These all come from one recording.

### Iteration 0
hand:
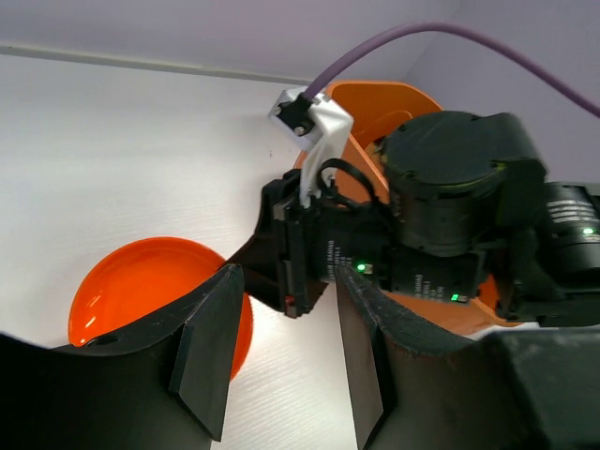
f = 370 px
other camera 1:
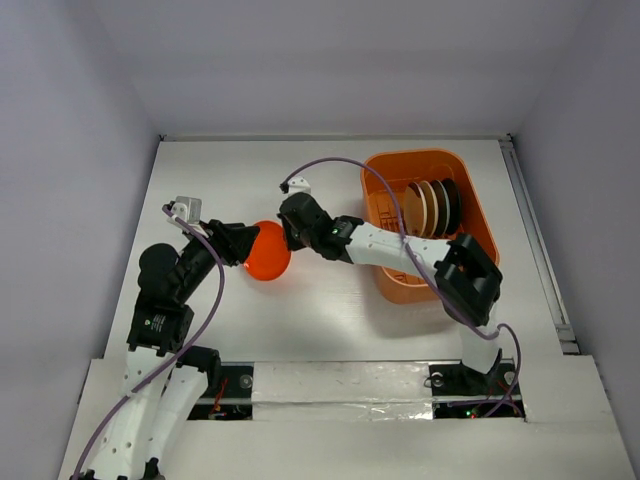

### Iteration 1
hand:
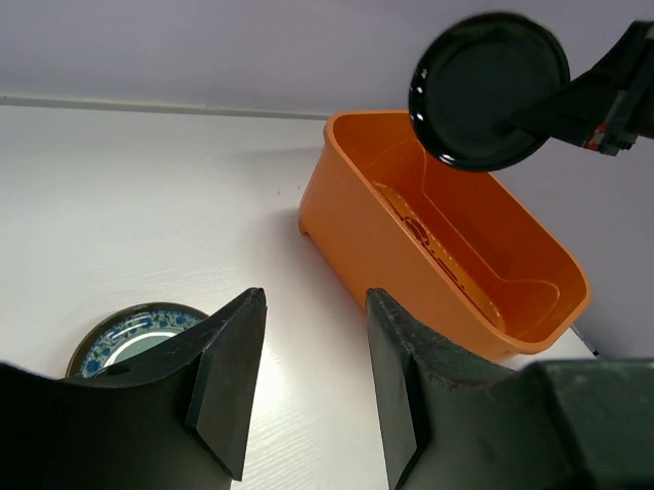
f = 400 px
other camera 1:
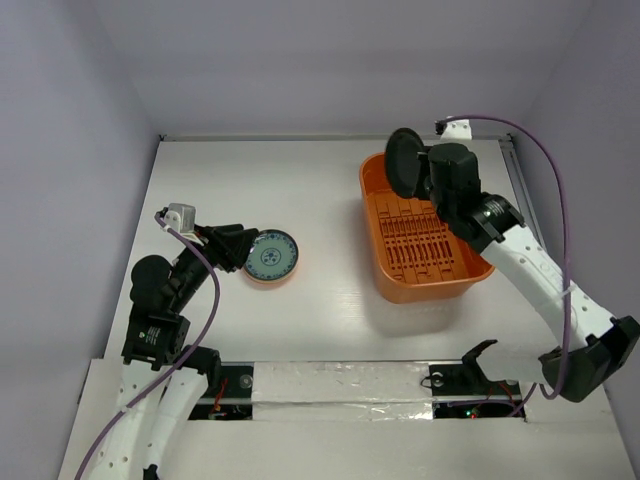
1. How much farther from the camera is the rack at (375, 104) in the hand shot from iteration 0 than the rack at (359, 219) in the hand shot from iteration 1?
11.0 cm.
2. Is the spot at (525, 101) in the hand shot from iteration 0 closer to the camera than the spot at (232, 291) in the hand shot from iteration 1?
No.
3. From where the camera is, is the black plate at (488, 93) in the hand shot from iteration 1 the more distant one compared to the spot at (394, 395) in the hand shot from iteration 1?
Yes.
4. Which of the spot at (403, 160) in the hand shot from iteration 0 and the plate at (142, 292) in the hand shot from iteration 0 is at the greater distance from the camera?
The plate at (142, 292) in the hand shot from iteration 0.
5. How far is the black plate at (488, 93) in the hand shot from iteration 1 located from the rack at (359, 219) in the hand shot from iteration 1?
Roughly 19.6 cm.
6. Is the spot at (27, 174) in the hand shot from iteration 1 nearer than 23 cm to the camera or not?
No.
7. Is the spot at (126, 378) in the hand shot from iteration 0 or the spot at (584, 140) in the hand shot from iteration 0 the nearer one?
The spot at (126, 378) in the hand shot from iteration 0.
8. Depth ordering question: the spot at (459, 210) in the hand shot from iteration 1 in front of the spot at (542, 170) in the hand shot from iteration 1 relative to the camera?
Yes.
